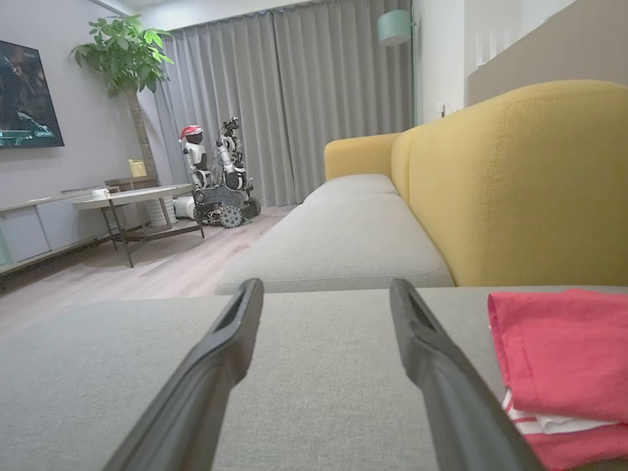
Depth of the point at (176,203) from the viewer, in centimetres? A rough figure will do. Don't use digits.
Three hundred sixty-three centimetres
I want to know how far the point at (367,411) is from the camera. In centimetres, please. A rough figure will do. Don't use digits.
Twenty-seven centimetres
Which is nearer to the camera, would you say: the point at (243,407) or the point at (174,83)?
The point at (243,407)
how much deeper in the frame is the point at (78,39) than the point at (515,321)
In centimetres, please. A rough figure will do. Don't use digits.
Two hundred sixty-two centimetres
